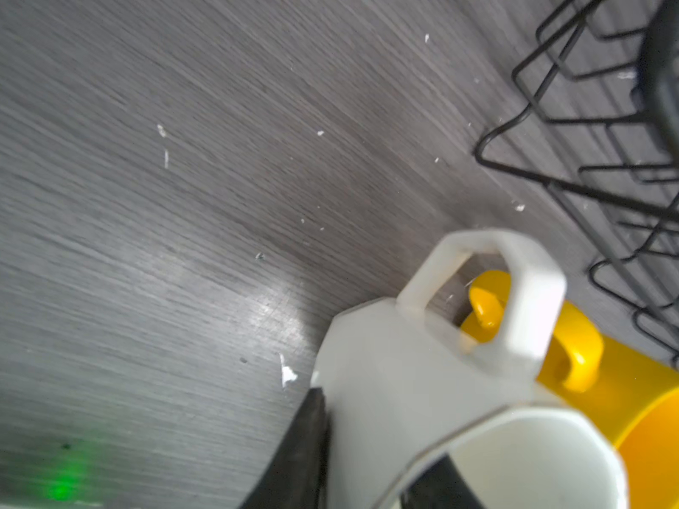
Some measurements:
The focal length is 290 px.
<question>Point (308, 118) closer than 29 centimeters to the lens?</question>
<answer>yes</answer>
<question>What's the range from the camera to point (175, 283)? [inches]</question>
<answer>5.6 inches</answer>
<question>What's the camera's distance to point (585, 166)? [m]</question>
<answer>0.182 meters</answer>
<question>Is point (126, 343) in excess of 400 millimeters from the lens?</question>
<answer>no</answer>
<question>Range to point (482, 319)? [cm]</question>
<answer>16.3 centimeters</answer>
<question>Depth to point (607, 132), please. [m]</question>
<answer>0.180 meters</answer>
